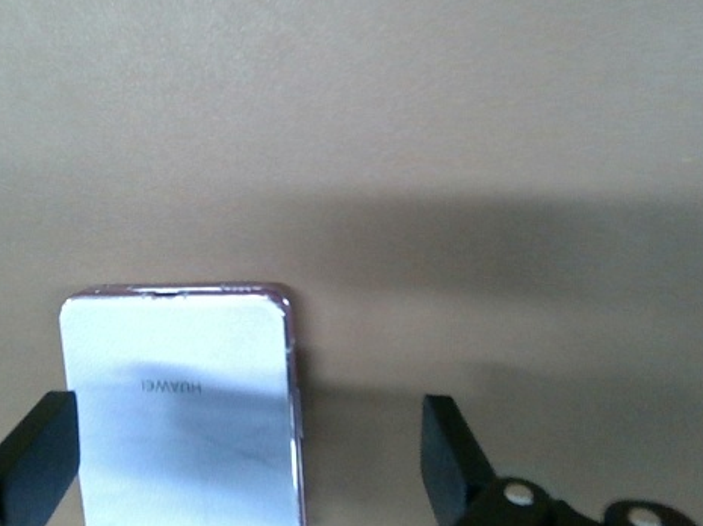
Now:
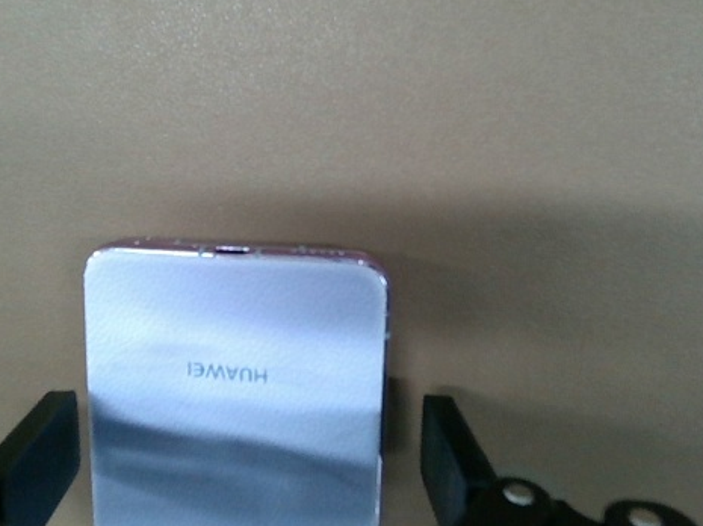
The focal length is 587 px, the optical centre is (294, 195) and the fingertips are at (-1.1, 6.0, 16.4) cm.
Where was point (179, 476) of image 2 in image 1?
[143, 469]
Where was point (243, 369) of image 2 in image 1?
[182, 383]
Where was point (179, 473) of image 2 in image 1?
[143, 466]
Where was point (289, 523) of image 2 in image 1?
[230, 499]
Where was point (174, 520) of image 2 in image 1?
[143, 504]
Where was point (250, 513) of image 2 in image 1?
[199, 494]
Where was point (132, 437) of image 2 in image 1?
[106, 440]
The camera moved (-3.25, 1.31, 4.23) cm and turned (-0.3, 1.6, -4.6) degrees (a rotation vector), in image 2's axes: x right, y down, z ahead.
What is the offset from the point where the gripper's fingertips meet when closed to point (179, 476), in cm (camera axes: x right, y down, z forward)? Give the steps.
Same point in image 1: (143, 469)
Lens distortion: small
Corrected for the turn = (143, 469) rotated by (0.3, -1.6, 4.6) degrees = (104, 454)
Disparity in x = 104 - 179 = -75 px
Pixels from centre = 104 - 294 = -190 px
Depth = (focal length * move right - pixels from centre * move ahead) / disparity = (587 * (-3.25) - (-190) * 4.23) / (-75) = (-1907.75 - (-803.7)) / (-75) = -1104.05 / (-75) = 14.7 cm
Right of the camera = (x - centre x) * depth / focal length = (179 - 294) * 14.7 / 587 = -2.9 cm
Down from the camera = (y - centre y) * depth / focal length = (476 - 195) * 14.7 / 587 = 7.0 cm
Offset = (right, down, depth) - fingertips = (-2.9, 7.0, 14.7) - (-1.1, 6.0, 16.4) = (-1.8, 1.0, -1.7) cm
Would the fingertips close on that exact spot? yes
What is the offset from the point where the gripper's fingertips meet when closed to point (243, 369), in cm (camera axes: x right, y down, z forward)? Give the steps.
Same point in image 1: (182, 383)
Lens distortion: small
Corrected for the turn = (182, 383) rotated by (0.3, -1.6, 4.6) degrees = (150, 370)
Disparity in x = 150 - 243 = -93 px
Pixels from centre = 150 - 294 = -144 px
Depth = (focal length * move right - pixels from centre * move ahead) / disparity = (587 * (-3.25) - (-144) * 4.23) / (-93) = (-1907.75 - (-609.12)) / (-93) = -1298.63 / (-93) = 14.0 cm
Right of the camera = (x - centre x) * depth / focal length = (243 - 294) * 14.0 / 587 = -1.2 cm
Down from the camera = (y - centre y) * depth / focal length = (369 - 195) * 14.0 / 587 = 4.1 cm
Offset = (right, down, depth) - fingertips = (-1.2, 4.1, 14.0) - (-1.1, 6.0, 16.4) = (-0.1, -1.9, -2.4) cm
Would the fingertips close on that exact spot? no
